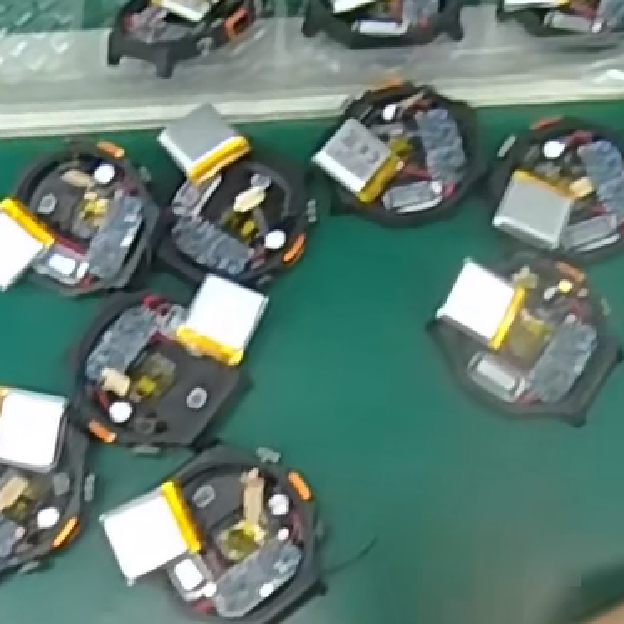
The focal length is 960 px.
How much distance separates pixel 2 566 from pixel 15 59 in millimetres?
174

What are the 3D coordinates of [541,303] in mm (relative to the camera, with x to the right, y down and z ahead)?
(71, -3, 298)

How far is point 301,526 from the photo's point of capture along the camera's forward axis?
10.88 inches

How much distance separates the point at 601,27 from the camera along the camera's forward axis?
31.8 cm

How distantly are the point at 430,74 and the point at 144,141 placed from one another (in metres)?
0.099

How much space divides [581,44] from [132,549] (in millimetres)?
216

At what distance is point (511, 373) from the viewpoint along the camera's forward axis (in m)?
0.288

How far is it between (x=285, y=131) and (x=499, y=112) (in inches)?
2.85

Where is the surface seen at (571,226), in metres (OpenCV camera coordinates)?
(0.082, -0.027, 0.301)

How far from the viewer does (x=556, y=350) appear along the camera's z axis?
0.951 feet

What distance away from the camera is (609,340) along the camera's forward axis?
288mm

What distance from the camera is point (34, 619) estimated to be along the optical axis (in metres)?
0.283

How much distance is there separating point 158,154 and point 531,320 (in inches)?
5.14

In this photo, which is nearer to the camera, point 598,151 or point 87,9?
point 598,151

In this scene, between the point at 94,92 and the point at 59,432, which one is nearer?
the point at 59,432

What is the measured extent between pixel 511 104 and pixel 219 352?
0.427ft

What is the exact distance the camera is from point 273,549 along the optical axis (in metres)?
0.276

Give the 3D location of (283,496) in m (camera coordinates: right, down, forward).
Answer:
(-0.008, 0.054, 0.283)

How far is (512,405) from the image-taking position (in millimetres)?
286

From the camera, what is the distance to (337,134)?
30.6 cm
